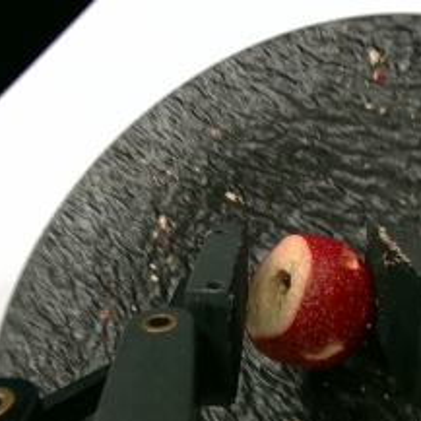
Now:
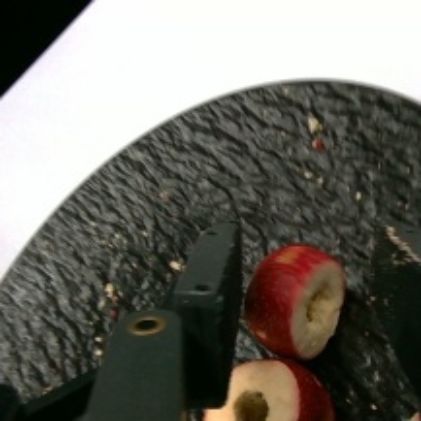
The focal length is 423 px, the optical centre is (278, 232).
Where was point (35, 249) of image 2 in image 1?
[87, 184]
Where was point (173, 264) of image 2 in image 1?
[228, 195]
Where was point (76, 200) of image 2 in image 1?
[127, 139]
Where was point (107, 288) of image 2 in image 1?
[160, 219]
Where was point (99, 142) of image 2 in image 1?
[141, 95]
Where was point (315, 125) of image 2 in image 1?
[376, 57]
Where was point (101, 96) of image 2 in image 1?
[141, 52]
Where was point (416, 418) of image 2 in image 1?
out of view
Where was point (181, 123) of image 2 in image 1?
[233, 64]
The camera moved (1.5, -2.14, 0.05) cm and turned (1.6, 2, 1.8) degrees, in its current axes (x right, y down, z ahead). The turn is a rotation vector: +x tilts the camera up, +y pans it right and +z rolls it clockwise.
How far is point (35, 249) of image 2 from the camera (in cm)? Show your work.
Match in image 1: (87, 184)
Lens distortion: small
With the camera's turn undone = (87, 184) rotated by (-1.6, -2, -1.8) degrees = (68, 202)
Disparity in y = 202 − 249 = -47 px
Pixels from centre = 202 − 232 = -30 px
Depth = (focal length × move down − pixels from centre × move ahead) ÷ disparity = (423 × (-2.14) − (-30) × 0.05) ÷ (-47) = (-905.22 − (-1.5)) ÷ (-47) = -903.72 ÷ (-47) = 19.2 cm
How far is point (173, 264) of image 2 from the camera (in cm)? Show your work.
Match in image 1: (228, 195)
Lens distortion: small
With the camera's turn undone = (228, 195) rotated by (-1.6, -2, -1.8) degrees = (212, 209)
Disparity in y = 209 − 264 = -55 px
Pixels from centre = 209 − 232 = -23 px
Depth = (focal length × move down − pixels from centre × move ahead) ÷ disparity = (423 × (-2.14) − (-23) × 0.05) ÷ (-55) = (-905.22 − (-1.15)) ÷ (-55) = -904.07 ÷ (-55) = 16.4 cm
